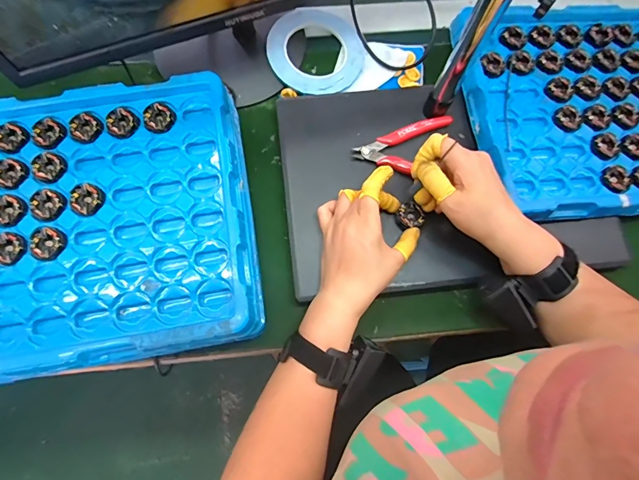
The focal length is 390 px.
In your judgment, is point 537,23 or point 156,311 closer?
point 156,311

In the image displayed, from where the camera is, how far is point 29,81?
0.411m

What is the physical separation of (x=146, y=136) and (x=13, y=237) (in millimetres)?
158

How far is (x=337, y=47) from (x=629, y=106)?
369 millimetres

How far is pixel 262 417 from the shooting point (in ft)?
1.130

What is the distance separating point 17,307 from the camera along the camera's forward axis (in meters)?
0.362

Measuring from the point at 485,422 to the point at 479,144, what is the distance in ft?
0.969

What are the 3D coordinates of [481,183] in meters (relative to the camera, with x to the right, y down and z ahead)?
(0.152, -0.053, 0.364)

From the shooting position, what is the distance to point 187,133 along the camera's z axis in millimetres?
407

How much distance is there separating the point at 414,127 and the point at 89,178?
355 mm

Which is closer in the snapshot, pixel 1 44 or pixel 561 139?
pixel 1 44

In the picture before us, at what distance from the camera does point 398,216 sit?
1.407 ft

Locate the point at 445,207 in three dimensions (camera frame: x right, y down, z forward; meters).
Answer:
(0.120, -0.031, 0.369)

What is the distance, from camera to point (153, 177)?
396mm

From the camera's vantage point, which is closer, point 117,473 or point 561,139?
point 561,139

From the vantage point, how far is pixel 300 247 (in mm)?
434

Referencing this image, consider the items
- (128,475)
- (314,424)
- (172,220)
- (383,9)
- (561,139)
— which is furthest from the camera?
(128,475)

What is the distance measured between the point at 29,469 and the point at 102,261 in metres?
1.044

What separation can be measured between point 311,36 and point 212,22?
0.145 metres

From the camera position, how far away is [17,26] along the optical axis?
1.179ft

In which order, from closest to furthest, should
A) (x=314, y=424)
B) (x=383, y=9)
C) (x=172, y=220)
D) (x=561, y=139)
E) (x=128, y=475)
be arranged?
(x=314, y=424)
(x=172, y=220)
(x=561, y=139)
(x=383, y=9)
(x=128, y=475)

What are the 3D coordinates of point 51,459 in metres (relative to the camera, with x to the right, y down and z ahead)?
(-0.710, 0.580, 1.028)

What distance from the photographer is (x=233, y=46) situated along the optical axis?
497mm
